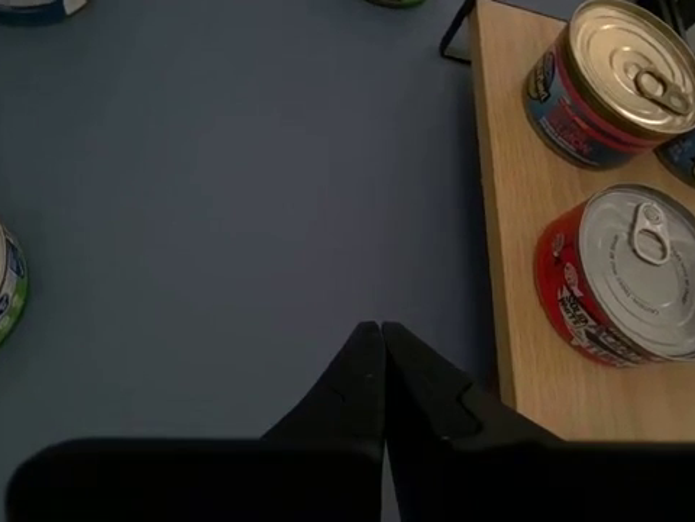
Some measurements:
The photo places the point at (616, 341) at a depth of 20.4 cm.
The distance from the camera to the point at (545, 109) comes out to 25.8 cm.
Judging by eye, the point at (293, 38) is 30.4 cm from the camera.
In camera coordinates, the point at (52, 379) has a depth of 19.7 cm.
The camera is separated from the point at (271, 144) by 27.1 cm.
